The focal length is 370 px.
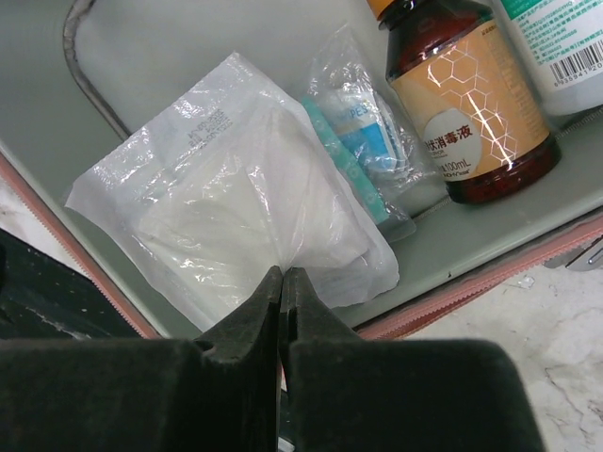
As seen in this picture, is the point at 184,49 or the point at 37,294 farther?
the point at 37,294

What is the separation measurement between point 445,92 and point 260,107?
0.068 metres

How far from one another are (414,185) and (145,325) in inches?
5.83

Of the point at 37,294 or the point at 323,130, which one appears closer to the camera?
the point at 323,130

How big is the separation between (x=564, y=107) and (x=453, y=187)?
47 mm

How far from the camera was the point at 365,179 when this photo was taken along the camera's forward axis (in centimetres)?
17.1

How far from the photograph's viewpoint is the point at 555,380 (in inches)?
8.48

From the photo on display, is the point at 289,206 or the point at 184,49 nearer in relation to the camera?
the point at 289,206

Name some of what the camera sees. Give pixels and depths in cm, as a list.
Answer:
- blue packet [363,132]: 17.1 cm
- white pouch [236,217]: 13.7 cm

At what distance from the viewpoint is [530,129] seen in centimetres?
13.3

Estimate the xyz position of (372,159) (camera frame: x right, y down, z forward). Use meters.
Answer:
(0.033, -0.032, 0.175)

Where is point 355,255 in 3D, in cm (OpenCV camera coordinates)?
(1.9, 1.0, 13.6)

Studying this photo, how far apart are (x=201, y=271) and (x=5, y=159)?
11.2 cm

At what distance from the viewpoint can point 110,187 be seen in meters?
0.139

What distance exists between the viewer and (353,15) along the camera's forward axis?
169 millimetres

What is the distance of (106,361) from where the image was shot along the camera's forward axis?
33 mm

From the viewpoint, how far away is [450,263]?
0.131m

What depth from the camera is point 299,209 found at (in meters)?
0.134
